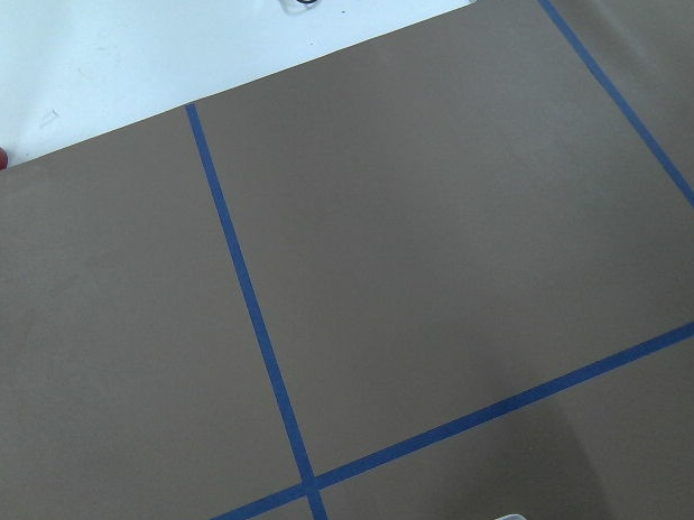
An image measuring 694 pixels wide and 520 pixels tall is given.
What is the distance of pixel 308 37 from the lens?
0.721 meters

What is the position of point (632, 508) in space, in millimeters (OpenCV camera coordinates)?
(208, 181, 375)

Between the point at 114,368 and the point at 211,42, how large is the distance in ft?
1.603

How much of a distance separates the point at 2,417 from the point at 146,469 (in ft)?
0.463

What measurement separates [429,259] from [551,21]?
1.005ft

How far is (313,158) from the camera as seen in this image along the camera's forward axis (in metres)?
0.519

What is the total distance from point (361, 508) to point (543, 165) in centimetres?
34.1

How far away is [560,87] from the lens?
52.3cm

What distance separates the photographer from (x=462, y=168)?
0.498 m

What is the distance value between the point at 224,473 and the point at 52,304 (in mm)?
229

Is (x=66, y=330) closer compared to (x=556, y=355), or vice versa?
(x=556, y=355)

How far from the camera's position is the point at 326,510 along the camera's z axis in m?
0.394

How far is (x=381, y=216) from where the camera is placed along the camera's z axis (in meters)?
0.486

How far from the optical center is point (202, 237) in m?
0.496

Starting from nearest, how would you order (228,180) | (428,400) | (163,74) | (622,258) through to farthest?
(428,400) < (622,258) < (228,180) < (163,74)

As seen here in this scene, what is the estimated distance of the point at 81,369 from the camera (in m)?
0.457

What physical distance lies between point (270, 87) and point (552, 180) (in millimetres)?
303

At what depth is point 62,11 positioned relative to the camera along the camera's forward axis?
791mm

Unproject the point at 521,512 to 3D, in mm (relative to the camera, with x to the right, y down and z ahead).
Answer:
(129, 186, 381)

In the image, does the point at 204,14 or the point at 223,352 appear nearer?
the point at 223,352

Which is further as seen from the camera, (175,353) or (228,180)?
(228,180)

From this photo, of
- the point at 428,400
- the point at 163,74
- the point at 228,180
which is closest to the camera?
the point at 428,400

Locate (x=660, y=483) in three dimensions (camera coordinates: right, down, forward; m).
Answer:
(0.231, 0.165, 0.379)
